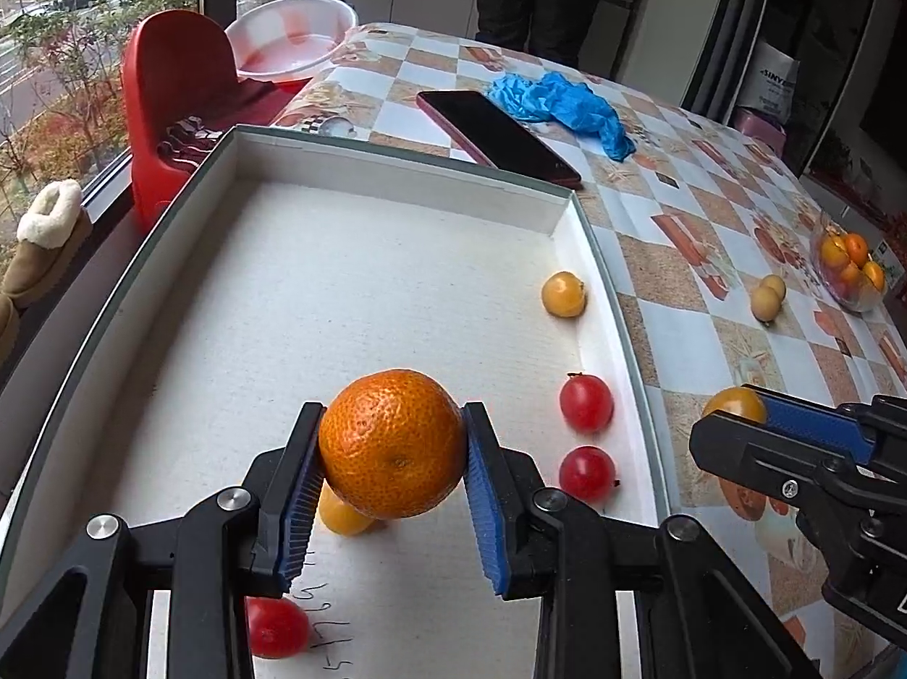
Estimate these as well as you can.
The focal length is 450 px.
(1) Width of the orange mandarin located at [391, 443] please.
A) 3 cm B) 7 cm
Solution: A
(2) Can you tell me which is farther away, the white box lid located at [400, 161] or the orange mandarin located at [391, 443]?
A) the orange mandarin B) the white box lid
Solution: B
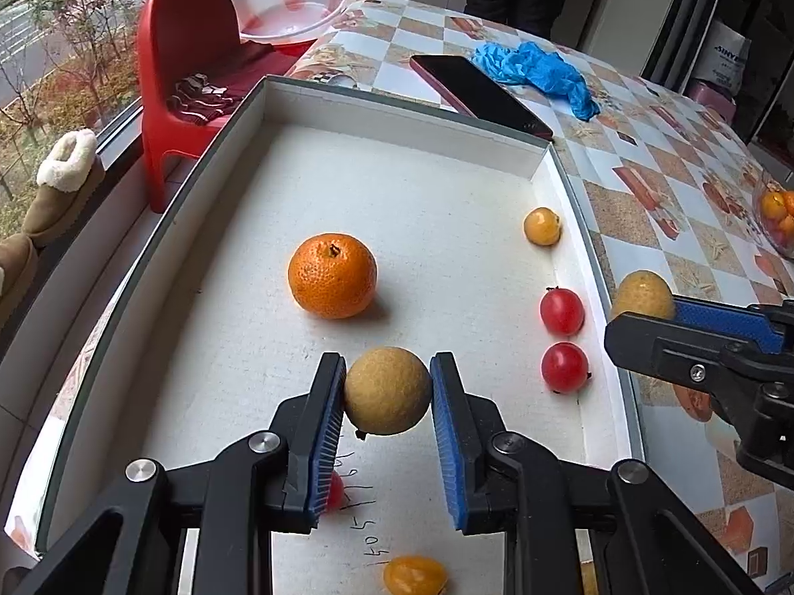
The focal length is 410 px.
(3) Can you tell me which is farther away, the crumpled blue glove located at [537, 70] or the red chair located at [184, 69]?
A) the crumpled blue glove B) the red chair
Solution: B
